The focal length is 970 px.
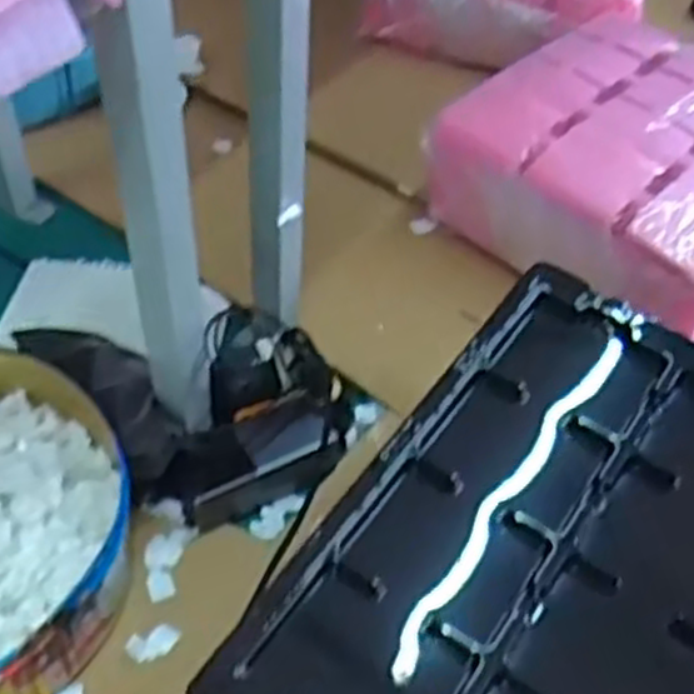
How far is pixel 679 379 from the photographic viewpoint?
0.613 m

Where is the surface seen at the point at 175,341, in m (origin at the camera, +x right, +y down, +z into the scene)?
(-0.115, -0.003, 0.657)

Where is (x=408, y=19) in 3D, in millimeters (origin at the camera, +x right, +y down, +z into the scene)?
(71, -375, 1127)

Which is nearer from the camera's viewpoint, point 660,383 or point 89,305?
point 660,383

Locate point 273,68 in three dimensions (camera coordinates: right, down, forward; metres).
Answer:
(-0.048, -0.182, 0.643)

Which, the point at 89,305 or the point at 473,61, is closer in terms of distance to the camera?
the point at 89,305

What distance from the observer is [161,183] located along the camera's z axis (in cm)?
55.4

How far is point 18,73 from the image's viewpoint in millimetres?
412

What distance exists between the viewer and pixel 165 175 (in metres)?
0.555

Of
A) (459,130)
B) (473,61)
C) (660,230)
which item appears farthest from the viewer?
(473,61)

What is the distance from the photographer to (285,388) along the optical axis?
0.769m

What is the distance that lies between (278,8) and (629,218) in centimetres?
35.8

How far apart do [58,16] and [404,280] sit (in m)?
0.554

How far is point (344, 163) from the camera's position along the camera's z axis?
103.4 cm

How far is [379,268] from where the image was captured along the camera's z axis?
3.125 ft

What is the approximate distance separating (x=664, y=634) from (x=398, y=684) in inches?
5.88

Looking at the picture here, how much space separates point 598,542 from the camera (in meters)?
0.542

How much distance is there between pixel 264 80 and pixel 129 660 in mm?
414

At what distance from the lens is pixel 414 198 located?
3.255 ft

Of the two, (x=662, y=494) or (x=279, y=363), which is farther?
(x=279, y=363)

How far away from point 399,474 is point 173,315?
18.7cm

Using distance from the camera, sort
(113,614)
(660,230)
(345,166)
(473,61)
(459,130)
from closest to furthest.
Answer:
(113,614) → (660,230) → (459,130) → (345,166) → (473,61)

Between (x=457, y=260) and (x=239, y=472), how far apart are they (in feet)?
1.045
